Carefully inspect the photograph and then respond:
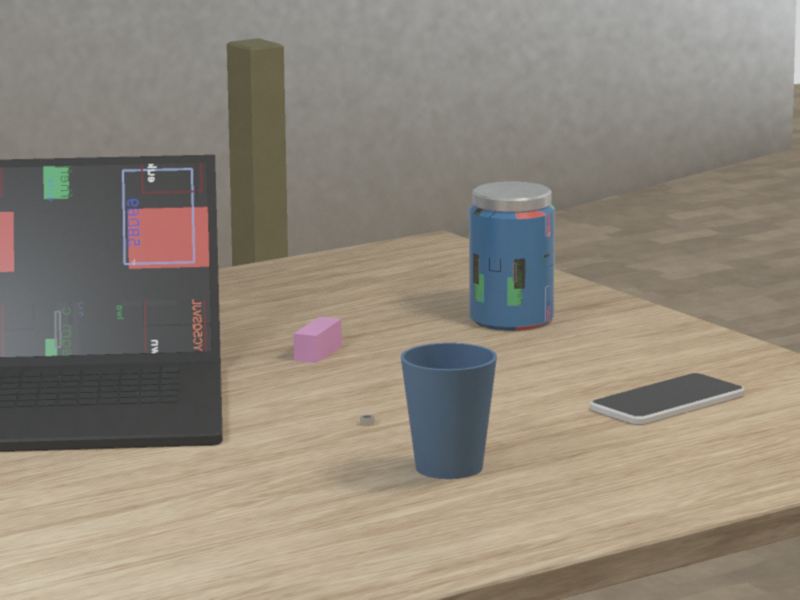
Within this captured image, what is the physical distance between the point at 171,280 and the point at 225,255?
12.286 feet

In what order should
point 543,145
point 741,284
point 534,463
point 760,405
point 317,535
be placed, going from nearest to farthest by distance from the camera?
point 317,535 < point 534,463 < point 760,405 < point 741,284 < point 543,145

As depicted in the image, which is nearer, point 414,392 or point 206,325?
point 414,392

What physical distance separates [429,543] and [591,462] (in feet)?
0.81

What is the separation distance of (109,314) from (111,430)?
0.782 feet

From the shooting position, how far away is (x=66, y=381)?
2634 millimetres

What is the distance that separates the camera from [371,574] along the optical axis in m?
2.17

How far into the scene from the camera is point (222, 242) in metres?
6.44

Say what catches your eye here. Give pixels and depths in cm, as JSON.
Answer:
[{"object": "block", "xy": [317, 339], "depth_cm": 272.5}, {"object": "phone", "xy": [667, 398], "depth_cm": 258.0}]

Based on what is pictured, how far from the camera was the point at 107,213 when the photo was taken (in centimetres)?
272.7

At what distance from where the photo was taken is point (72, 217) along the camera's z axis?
2.72 m

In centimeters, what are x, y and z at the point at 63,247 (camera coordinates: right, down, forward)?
(-33.2, -5.2, 271.6)

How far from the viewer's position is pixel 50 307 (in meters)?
2.70

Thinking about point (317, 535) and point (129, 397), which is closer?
point (317, 535)

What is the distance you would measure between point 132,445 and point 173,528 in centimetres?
21.5

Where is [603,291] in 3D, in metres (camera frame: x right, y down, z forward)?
(0.220, -0.009, 2.979)

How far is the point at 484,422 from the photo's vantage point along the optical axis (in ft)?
7.83

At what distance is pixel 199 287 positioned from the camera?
271.4cm
